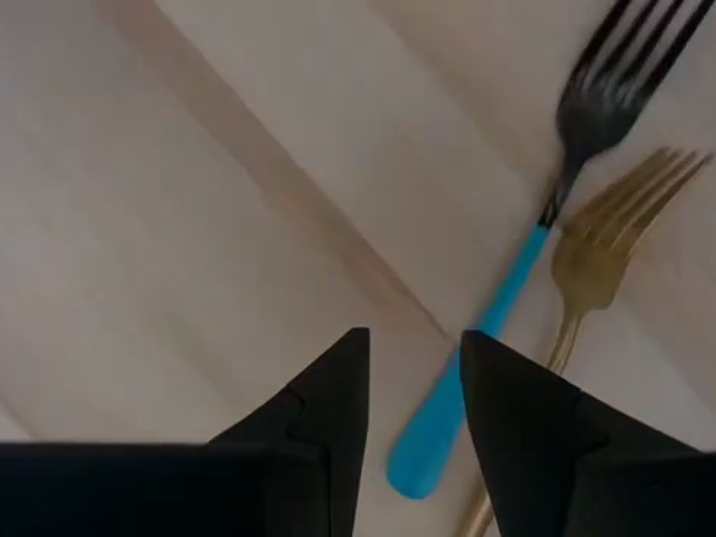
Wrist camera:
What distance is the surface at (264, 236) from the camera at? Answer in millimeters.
157 mm
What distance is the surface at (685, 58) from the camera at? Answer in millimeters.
133 mm
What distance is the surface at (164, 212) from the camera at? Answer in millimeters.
160 mm
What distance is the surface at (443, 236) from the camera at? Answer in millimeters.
150 mm
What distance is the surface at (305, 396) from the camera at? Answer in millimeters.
72 mm
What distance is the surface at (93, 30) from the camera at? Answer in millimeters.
153 mm
